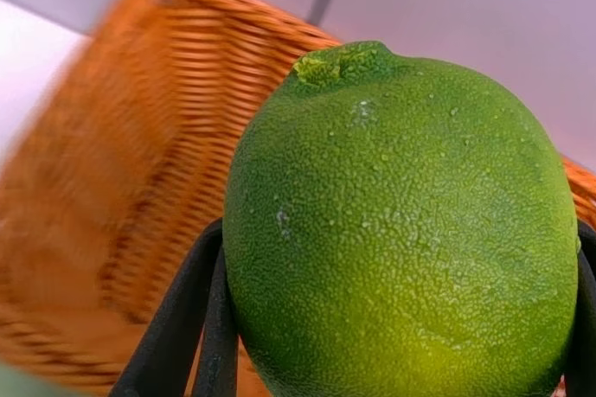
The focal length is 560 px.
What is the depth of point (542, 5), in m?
0.250
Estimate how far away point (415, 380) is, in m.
0.086
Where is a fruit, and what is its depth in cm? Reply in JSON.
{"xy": [401, 244], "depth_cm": 8.3}
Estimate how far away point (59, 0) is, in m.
0.313
